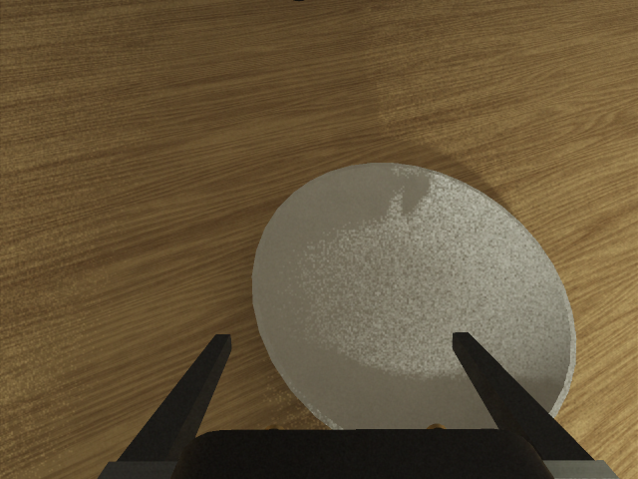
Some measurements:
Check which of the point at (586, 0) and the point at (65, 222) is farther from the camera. The point at (586, 0)
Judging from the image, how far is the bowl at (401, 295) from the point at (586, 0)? 58.4 cm
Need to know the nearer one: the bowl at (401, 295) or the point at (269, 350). The point at (269, 350)
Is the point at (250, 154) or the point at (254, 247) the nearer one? The point at (254, 247)
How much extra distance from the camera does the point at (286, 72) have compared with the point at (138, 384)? 16.7 cm
